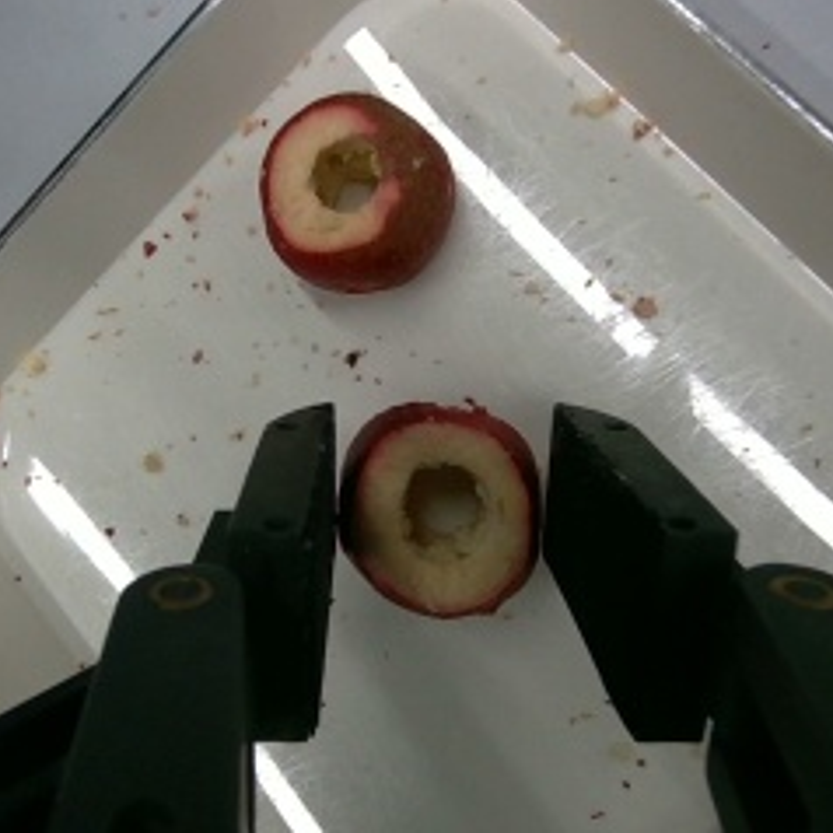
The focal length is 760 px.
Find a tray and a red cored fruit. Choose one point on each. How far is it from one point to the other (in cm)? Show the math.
Tray: at (694, 281), depth ≈ 11.3 cm
Red cored fruit: at (355, 176), depth ≈ 11.4 cm
Gap across the image ≈ 5.3 cm
Depth gap = 11.4 − 11.3 = 0.1 cm
Total distance = √(gap across the image² + depth gap²) = √(5.3² + 0.1²) = 5.3 cm
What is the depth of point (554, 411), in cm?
11.4
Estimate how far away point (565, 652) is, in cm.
11.6
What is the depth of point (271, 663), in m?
0.073
